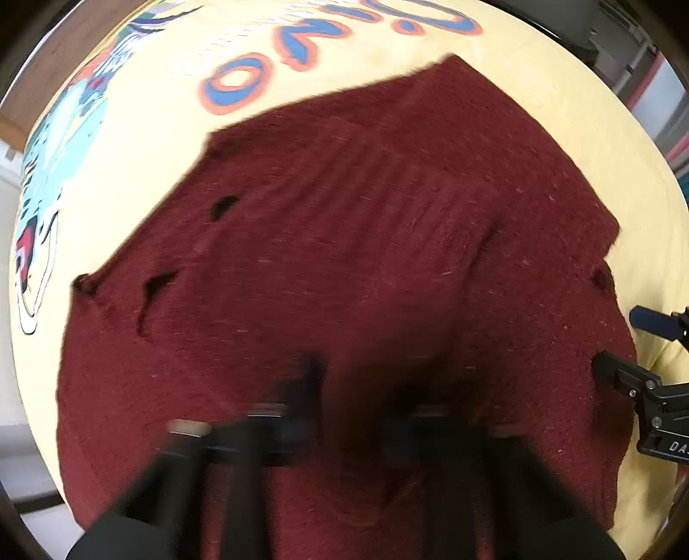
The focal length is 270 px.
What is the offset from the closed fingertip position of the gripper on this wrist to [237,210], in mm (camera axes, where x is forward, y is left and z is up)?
(4, 60, 80)

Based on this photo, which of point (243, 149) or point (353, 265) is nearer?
point (353, 265)

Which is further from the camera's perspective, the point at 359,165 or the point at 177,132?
the point at 177,132

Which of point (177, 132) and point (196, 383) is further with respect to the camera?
point (177, 132)

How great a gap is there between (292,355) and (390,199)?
0.290 feet

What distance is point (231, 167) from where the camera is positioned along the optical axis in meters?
0.149

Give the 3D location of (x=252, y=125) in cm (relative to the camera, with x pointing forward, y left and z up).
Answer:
(14.9, 6.5, 11.3)

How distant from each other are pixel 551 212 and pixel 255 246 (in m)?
0.169

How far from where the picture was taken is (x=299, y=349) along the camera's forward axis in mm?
118

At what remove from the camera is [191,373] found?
124 millimetres

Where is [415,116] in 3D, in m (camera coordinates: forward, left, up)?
(0.134, -0.042, 0.108)

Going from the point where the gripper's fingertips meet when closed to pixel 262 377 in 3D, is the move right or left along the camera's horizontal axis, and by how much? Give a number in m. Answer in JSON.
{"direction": "left", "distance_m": 0.040}

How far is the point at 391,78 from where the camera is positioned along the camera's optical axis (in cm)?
14.9

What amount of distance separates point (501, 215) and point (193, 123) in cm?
24.5

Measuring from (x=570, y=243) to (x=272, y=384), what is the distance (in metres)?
0.181

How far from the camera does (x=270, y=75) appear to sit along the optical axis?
0.557 ft

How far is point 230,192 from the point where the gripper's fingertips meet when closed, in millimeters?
119

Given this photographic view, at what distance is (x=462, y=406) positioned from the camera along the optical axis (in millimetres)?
108

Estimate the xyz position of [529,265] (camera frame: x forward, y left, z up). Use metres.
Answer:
(0.115, -0.095, 0.014)

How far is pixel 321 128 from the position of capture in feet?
0.468

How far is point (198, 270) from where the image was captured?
13.1 cm

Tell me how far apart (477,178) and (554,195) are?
0.056 meters

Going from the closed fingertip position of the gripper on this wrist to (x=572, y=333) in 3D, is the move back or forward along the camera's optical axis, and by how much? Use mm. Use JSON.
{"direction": "back", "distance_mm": 25}

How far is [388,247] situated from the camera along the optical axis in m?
0.121

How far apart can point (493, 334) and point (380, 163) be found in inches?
4.10
